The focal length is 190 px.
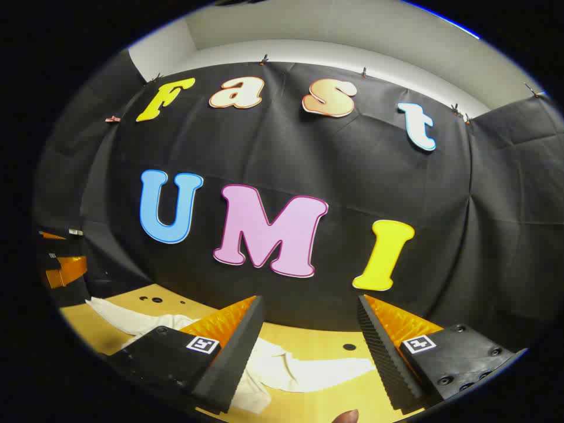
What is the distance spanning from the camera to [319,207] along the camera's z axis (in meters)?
0.58

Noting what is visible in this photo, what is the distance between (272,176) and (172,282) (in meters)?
0.68

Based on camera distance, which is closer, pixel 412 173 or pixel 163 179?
pixel 412 173

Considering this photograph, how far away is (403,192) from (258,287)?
0.64 m

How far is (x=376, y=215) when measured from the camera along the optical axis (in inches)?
21.80

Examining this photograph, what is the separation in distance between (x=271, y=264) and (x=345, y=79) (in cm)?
84.4

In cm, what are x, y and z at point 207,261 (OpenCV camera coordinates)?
(-28.8, 20.9, 65.1)

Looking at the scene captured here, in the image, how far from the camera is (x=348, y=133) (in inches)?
21.40

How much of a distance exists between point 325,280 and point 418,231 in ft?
1.28

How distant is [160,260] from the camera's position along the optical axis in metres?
0.69

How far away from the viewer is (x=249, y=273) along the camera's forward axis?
0.63 metres

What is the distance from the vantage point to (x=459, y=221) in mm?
501

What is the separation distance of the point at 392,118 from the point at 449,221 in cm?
50.4

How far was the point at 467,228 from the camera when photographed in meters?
0.48

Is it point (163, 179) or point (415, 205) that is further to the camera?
point (163, 179)

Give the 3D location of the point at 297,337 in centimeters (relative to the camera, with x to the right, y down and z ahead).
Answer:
(3.5, 50.9, 53.2)

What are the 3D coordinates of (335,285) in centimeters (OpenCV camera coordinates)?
(18.2, 29.7, 59.5)

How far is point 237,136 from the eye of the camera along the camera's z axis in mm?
608

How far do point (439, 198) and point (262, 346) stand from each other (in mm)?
848

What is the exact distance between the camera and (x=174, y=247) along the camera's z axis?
66.1cm
